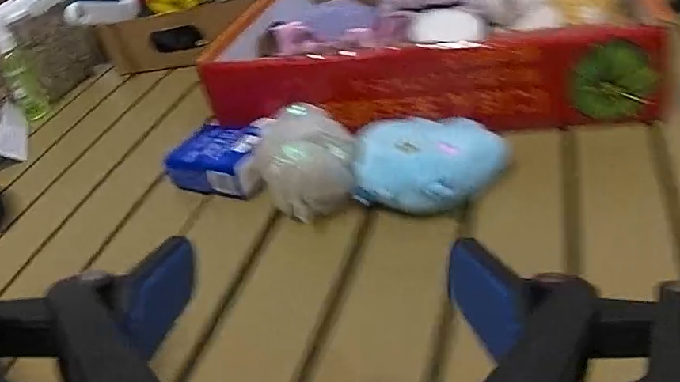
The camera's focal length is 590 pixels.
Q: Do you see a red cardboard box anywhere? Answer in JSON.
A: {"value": true}
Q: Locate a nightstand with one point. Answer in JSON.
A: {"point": null}
